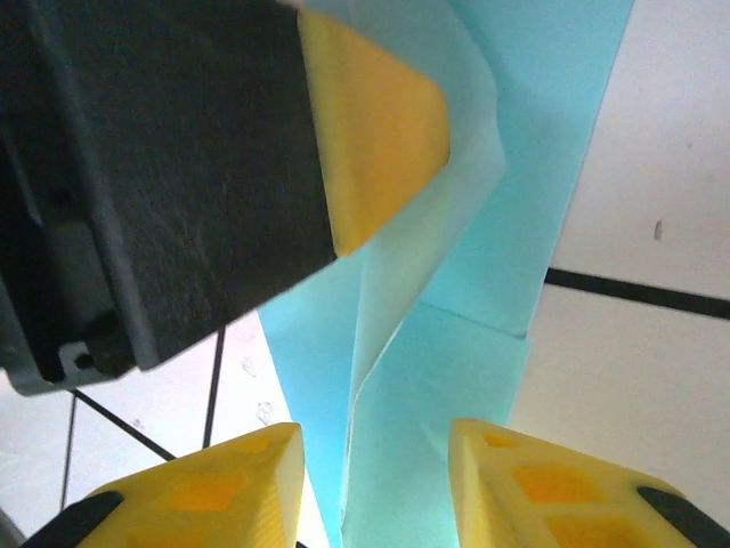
Compute the depth of the spot at x=282, y=477 in camera coordinates. (in mm)

76 millimetres

Range to the spot at x=356, y=341? (in mm)

133 millimetres

What depth would a depth sensor at the camera report for the spot at x=112, y=438? (in mm)

203 millimetres

Measure how far the spot at x=282, y=477 and the spot at x=447, y=150 are from each other. (in mm)

69 millimetres

nearer the camera? the spot at x=447, y=150 or the spot at x=302, y=301

The spot at x=447, y=150

How far from the spot at x=112, y=438 is the spot at x=594, y=114? (in mm)

224 millimetres

Give me the range from the camera to the spot at x=594, y=114. (in mm)

98 millimetres

